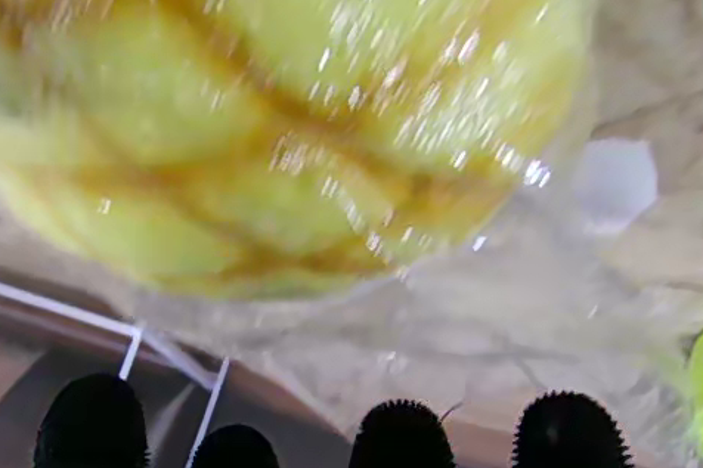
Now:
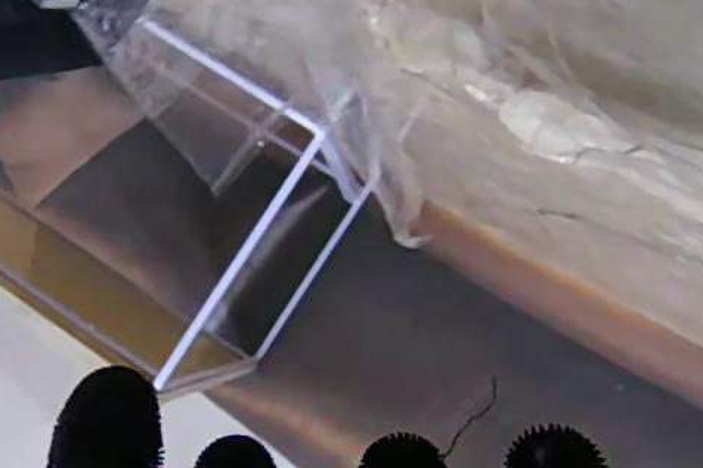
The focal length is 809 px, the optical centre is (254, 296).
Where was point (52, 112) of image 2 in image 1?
out of view
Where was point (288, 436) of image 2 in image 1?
out of view
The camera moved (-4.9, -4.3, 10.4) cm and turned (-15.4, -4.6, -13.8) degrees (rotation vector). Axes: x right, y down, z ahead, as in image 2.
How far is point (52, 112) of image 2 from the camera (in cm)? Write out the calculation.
In image 1: out of view, so can't triangulate
Depth: about 81.9 cm
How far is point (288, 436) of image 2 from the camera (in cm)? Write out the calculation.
In image 1: out of view, so can't triangulate
Depth: about 58.3 cm
